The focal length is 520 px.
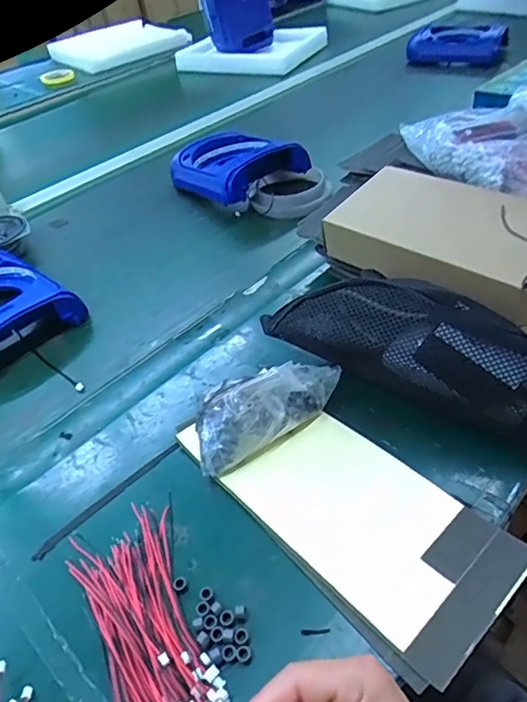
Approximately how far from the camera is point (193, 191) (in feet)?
2.731

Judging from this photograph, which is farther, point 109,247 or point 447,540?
point 109,247

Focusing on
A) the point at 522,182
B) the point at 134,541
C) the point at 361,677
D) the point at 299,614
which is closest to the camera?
the point at 361,677

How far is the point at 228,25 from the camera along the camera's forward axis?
1.255 meters

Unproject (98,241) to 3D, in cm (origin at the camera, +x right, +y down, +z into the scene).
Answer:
(-26.8, -17.8, 84.2)

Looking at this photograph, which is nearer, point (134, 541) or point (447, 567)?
point (447, 567)

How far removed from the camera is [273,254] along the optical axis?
711 millimetres

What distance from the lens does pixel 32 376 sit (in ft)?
1.996

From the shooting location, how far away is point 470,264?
592 millimetres

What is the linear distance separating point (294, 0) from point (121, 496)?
160.9 centimetres

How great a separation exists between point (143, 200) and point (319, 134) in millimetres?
641

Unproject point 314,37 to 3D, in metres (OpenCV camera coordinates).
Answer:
(0.123, -0.758, 1.250)

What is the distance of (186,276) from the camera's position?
2.394ft

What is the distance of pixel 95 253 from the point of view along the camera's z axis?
2.705 ft

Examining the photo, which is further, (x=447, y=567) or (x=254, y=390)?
(x=254, y=390)

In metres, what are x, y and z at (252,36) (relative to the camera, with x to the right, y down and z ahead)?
(-0.027, -0.776, 1.275)

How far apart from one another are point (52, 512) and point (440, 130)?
560 millimetres

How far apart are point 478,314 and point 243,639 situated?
31.3cm

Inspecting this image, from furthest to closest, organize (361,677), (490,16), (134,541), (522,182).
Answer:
1. (490,16)
2. (522,182)
3. (134,541)
4. (361,677)

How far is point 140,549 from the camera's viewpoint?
42.5 centimetres

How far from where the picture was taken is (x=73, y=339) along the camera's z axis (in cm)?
65.3

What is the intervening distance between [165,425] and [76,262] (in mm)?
413

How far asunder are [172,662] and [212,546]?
89 mm
